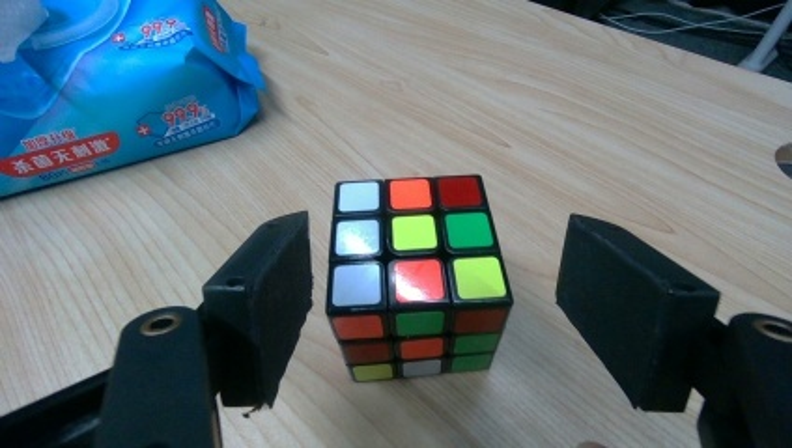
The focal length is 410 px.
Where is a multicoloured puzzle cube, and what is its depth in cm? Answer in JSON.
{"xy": [417, 271], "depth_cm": 12.6}
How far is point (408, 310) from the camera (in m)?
0.119
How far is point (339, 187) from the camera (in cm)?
15.1
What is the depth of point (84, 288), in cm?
19.4
